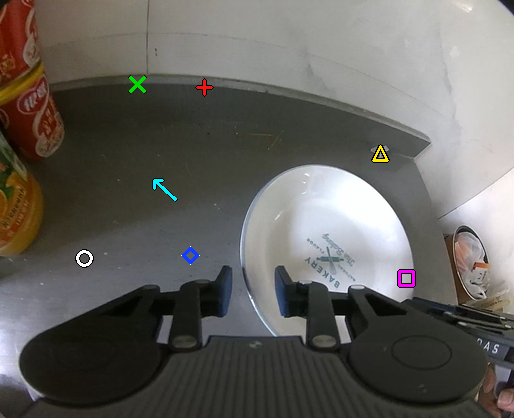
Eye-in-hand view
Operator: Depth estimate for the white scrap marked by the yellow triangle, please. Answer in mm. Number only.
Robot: 302
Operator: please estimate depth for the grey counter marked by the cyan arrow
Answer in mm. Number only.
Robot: 205
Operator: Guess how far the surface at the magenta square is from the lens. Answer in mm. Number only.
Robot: 195
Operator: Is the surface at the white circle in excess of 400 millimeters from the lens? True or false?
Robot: false
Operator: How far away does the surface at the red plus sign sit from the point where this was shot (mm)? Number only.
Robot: 212
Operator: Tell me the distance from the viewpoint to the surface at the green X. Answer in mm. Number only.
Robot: 191
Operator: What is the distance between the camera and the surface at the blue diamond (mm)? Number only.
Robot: 186
